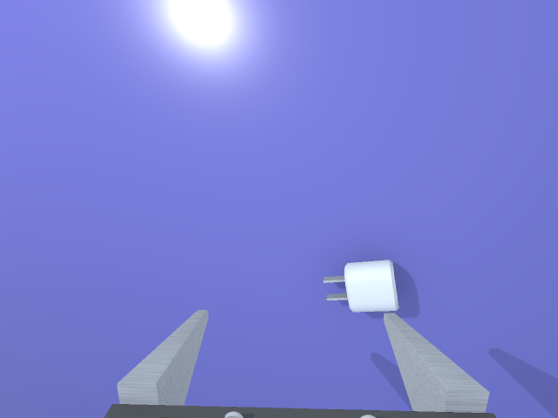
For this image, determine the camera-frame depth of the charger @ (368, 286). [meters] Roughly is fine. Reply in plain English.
The distance from the camera to the charger @ (368, 286) is 0.20m.
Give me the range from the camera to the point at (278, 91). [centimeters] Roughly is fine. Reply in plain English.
The distance between the lens and the point at (278, 91) is 21cm.
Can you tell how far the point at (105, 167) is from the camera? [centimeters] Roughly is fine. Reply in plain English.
From the viewpoint of this photo, the point at (105, 167) is 26cm away.
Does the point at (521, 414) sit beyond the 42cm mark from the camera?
No
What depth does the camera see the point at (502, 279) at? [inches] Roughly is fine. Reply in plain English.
The point at (502, 279) lies at roughly 8in from the camera.
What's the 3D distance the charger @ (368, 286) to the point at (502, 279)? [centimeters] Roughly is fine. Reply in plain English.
The segment joining the charger @ (368, 286) and the point at (502, 279) has a length of 8cm.
